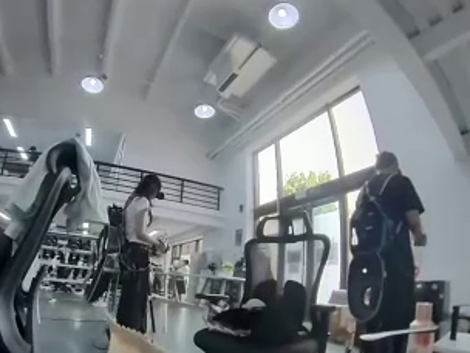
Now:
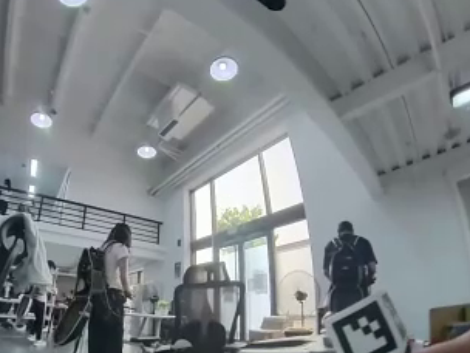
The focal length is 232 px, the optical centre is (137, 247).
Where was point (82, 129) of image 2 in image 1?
[135, 92]
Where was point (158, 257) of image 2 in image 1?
[218, 224]
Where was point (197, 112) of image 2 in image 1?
[257, 65]
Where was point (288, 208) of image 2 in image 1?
[362, 170]
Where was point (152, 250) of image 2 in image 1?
[211, 216]
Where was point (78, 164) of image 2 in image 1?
[133, 130]
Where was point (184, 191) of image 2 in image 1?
[247, 153]
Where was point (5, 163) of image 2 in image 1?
[59, 133]
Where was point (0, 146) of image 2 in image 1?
[53, 116]
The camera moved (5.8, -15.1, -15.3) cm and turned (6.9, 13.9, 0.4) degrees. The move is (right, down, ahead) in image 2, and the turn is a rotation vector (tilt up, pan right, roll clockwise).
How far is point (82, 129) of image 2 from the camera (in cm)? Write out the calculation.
Match in image 1: (135, 92)
Lens distortion: too large to triangulate
Depth by eye ≈ 618.1 cm
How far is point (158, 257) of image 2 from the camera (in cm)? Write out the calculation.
Match in image 1: (218, 224)
Lens distortion: small
Without the rotation = (218, 224) rotated by (-6.9, -13.9, -0.4) degrees = (158, 252)
Shift in y = 252 − 257 = -5 px, too small to triangulate
Depth by eye ≈ 651.8 cm
